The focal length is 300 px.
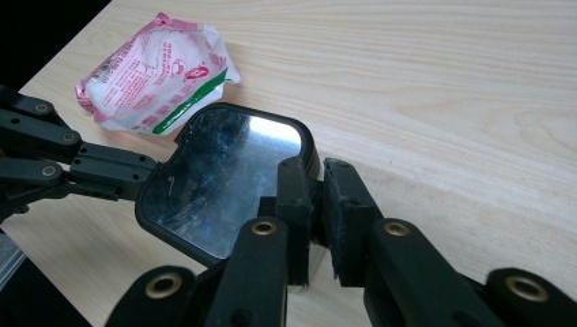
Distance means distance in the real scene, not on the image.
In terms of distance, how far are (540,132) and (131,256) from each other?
301 millimetres

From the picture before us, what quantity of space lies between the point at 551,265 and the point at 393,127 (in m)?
0.119

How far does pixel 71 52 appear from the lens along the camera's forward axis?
0.431 metres

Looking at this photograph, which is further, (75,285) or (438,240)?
(75,285)

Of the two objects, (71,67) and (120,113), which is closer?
(120,113)

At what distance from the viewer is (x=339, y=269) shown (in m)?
0.079

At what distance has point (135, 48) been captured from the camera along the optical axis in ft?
1.000

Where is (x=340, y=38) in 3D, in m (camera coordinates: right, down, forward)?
(0.050, -0.119, 0.282)

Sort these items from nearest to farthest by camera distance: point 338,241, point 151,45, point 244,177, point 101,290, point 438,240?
point 338,241
point 244,177
point 438,240
point 101,290
point 151,45

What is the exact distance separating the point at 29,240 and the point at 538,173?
0.401m

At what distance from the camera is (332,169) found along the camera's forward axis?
0.096 m

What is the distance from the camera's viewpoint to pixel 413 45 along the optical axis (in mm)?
253

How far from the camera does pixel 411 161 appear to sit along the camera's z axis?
0.663 feet

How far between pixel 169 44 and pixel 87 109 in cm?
13.8

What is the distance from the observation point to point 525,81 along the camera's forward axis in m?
0.207

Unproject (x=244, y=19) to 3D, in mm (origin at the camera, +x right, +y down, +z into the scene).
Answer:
(-51, -167, 343)

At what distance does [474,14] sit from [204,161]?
0.260m

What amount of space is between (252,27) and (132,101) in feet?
0.496

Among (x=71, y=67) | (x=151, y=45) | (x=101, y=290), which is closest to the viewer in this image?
(x=101, y=290)

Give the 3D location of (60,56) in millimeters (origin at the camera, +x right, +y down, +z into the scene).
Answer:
(-338, -158, 436)

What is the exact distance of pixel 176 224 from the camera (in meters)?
0.126

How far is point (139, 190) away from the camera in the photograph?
14.0 cm

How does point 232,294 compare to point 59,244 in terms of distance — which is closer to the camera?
point 232,294
